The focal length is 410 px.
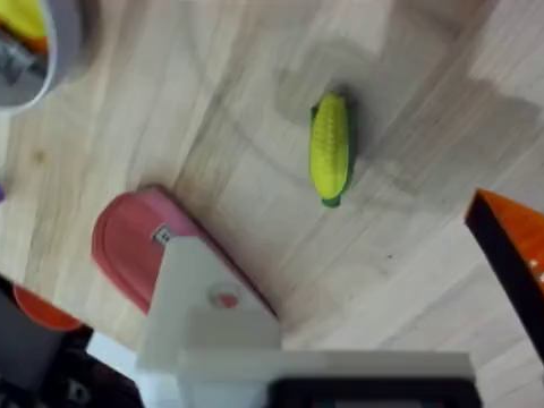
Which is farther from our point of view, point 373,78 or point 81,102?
point 81,102

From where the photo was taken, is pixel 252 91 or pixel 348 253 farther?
pixel 348 253

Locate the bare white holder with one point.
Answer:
(200, 306)

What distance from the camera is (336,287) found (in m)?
0.408

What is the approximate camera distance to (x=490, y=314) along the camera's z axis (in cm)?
37.1

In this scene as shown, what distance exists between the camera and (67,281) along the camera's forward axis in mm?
529

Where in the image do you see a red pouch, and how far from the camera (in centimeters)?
[132, 237], 39.7 centimeters

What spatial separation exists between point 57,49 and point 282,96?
176 mm

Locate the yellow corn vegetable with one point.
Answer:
(329, 147)

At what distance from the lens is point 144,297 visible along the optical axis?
0.387m

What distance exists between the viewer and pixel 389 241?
370 millimetres

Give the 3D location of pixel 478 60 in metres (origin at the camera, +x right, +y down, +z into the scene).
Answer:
(0.146, -0.101, 0.290)

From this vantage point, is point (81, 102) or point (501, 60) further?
point (81, 102)

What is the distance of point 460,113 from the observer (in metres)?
0.309

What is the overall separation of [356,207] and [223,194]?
128 mm

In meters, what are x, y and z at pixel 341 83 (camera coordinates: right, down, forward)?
(0.055, -0.095, 0.325)

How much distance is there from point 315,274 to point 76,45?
11.66 inches

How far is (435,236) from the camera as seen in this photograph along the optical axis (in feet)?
1.166

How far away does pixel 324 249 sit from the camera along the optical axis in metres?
0.394

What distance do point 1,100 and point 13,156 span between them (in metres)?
0.104
